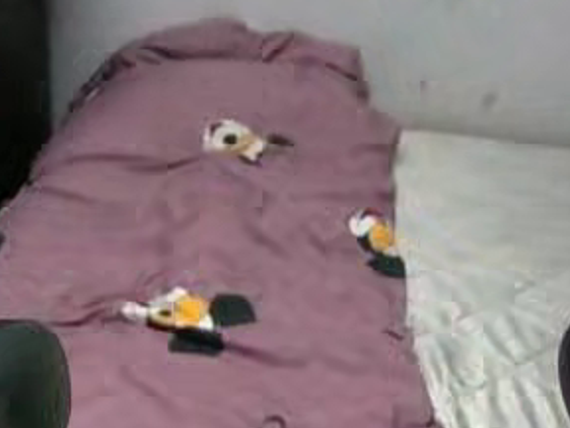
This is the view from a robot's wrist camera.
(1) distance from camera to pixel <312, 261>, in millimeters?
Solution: Close to 904 millimeters.
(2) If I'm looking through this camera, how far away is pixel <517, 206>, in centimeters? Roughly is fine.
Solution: 116 centimeters, roughly.
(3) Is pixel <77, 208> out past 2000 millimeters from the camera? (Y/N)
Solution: N
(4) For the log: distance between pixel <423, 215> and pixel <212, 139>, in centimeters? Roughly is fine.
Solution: 31 centimeters or so.
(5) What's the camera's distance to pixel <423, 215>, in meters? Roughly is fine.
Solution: It's about 1.10 meters away.
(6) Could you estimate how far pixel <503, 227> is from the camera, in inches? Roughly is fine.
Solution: The camera is 43 inches from pixel <503, 227>.
